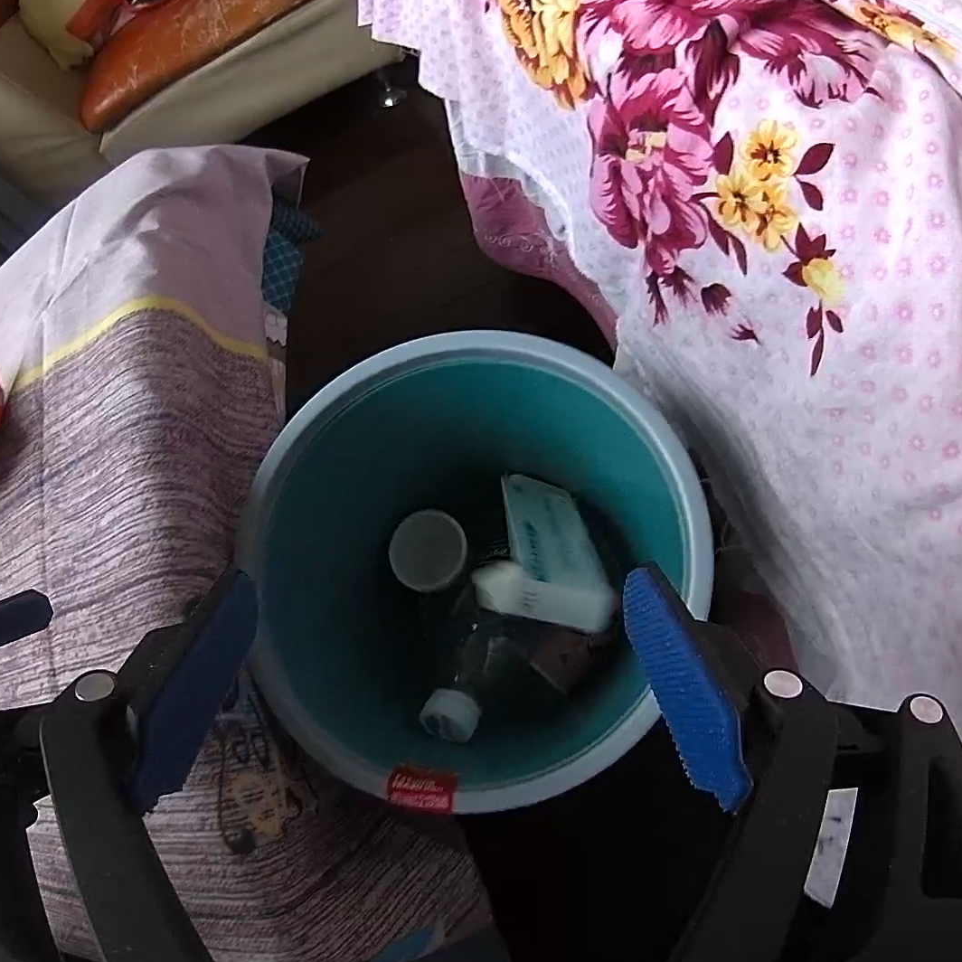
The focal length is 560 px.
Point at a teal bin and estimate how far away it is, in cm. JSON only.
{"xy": [270, 533], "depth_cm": 28.4}
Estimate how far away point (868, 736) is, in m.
0.058
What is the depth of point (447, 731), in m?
0.281
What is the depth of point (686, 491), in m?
0.226
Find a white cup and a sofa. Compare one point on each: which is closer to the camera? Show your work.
White cup: at (429, 551), depth ≈ 39.6 cm
Sofa: at (162, 54), depth ≈ 77.3 cm
Depths: 39.6 < 77.3
Closer: white cup
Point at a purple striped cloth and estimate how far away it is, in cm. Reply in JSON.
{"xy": [108, 425], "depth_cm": 26.8}
